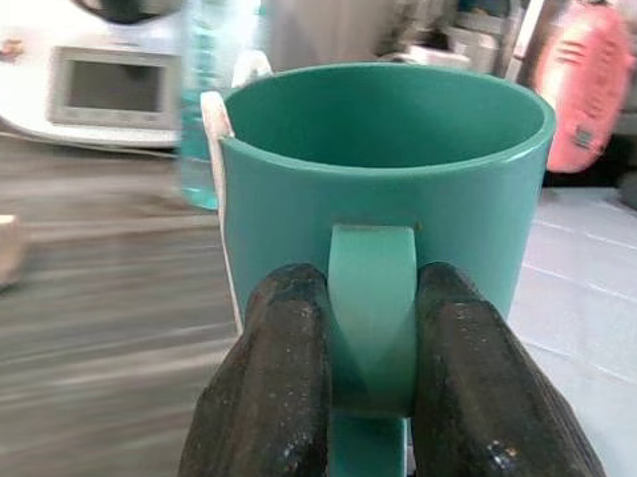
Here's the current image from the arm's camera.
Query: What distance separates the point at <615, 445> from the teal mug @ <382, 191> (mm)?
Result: 223
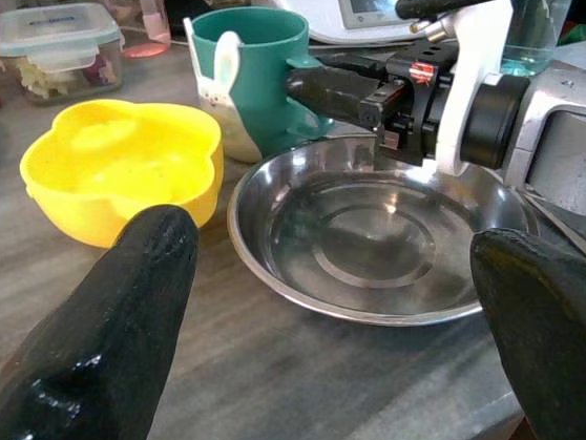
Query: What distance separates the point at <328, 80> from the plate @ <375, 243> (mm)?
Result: 96
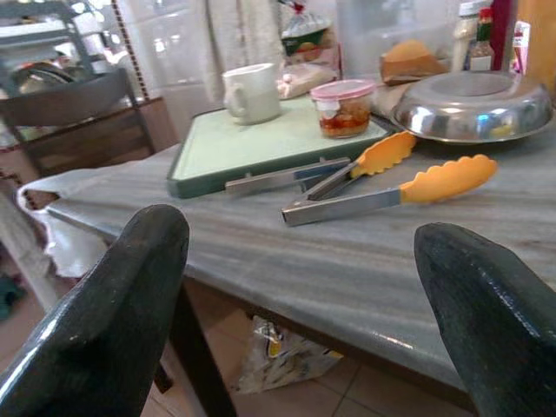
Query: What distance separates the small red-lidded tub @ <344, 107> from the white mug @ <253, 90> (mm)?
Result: 190
